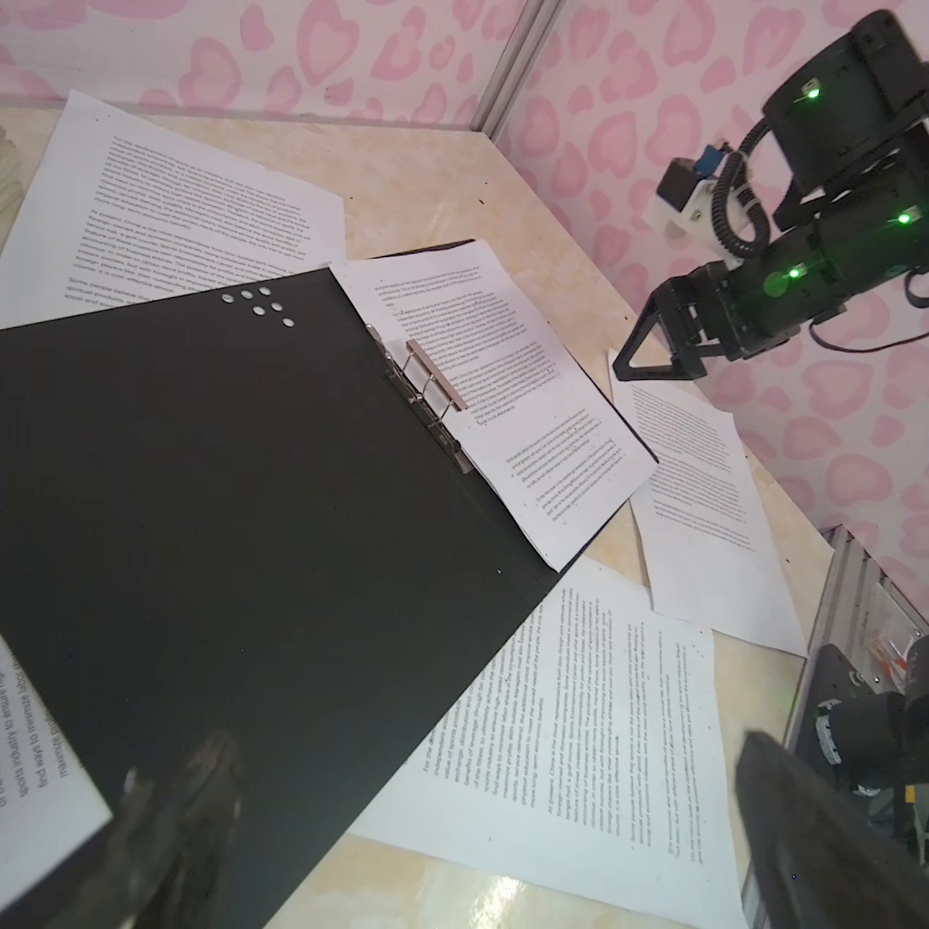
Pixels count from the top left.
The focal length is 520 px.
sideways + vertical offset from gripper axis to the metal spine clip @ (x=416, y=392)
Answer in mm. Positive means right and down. [-48, 49]
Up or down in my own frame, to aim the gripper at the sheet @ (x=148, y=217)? up
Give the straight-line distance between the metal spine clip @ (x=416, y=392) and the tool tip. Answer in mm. 338
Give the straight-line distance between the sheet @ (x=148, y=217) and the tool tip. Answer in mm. 430
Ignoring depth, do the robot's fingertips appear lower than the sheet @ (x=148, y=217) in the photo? yes
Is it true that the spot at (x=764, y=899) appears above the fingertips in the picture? no
